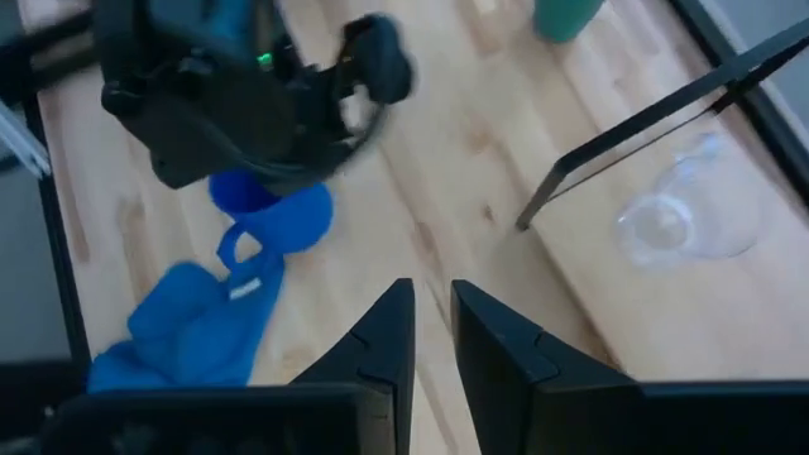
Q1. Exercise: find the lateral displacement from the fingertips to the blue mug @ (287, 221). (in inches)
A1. 4.3 inches left

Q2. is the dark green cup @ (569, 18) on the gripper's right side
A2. yes

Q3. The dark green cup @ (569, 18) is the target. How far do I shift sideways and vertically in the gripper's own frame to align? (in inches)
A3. 6.1 inches right; 4.2 inches up

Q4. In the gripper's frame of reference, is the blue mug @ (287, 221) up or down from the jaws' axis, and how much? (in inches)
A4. 2.5 inches down

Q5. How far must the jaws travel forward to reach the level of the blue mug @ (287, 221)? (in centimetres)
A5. 23.5 centimetres

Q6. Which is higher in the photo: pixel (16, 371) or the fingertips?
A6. the fingertips

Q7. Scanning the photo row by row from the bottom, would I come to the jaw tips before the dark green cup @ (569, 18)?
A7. yes

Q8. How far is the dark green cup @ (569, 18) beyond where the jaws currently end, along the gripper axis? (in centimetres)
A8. 35.9 centimetres

